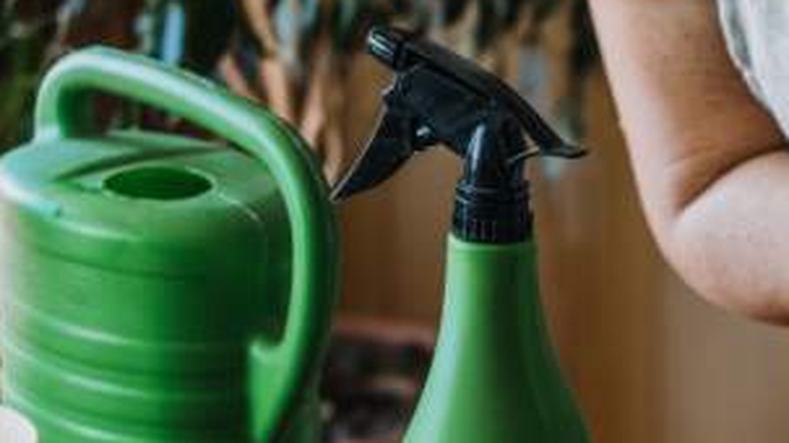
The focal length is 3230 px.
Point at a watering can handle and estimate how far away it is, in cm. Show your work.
Location: (282, 168)
Opposite edges: (105, 48), (324, 345)
Span in pixels = √((324 − 105)² + (345 − 48)²) = 369 px
Actual span ≈ 16.9 cm
Depth = focal length × actual span ÷ span in pixels = 3230 × 16.9 ÷ 369 = 147.9 cm
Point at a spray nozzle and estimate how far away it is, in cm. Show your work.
Location: (462, 128)
Opposite edges: (368, 50), (529, 207)
Span in pixels = √((529 − 368)² + (207 − 50)²) = 225 px
Actual span ≈ 9.6 cm
Depth = focal length × actual span ÷ span in pixels = 3230 × 9.6 ÷ 225 = 137.8 cm
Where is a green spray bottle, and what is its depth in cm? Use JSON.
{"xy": [485, 418], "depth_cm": 139.5}
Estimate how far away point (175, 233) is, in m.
1.47
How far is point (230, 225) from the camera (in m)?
1.48
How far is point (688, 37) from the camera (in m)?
1.59
